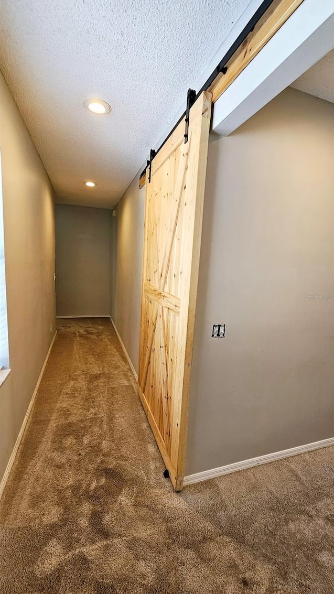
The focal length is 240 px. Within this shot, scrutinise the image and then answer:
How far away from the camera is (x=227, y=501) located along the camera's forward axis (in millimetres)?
1599

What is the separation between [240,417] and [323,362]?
0.83 metres

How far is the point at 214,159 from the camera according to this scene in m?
1.42

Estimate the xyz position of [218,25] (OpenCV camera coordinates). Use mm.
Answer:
(250, -1304, 1151)

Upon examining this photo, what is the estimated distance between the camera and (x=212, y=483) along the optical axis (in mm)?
1738

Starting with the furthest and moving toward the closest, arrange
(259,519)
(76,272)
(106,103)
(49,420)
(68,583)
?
1. (76,272)
2. (49,420)
3. (106,103)
4. (259,519)
5. (68,583)

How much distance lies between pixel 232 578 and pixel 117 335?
13.0 feet

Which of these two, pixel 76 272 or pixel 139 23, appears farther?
pixel 76 272

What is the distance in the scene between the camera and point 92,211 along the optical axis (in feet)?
19.5

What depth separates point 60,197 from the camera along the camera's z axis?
16.8 ft

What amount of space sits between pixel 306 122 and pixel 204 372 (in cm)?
181

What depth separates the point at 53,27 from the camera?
120cm

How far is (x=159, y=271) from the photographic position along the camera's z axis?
2149 millimetres

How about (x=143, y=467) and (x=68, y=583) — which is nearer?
(x=68, y=583)

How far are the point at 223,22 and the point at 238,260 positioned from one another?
1.16m

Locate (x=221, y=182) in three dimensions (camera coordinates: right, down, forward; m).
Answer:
(0.33, -0.69, 1.45)

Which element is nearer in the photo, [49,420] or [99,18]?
[99,18]

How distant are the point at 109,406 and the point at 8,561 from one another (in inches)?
54.6

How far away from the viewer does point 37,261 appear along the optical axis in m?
2.75

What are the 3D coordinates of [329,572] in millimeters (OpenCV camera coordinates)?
(844, 1438, 1242)

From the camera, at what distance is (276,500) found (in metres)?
1.63

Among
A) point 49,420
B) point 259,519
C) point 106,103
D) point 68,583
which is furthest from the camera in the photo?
point 49,420

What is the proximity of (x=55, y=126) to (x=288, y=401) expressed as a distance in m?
3.10
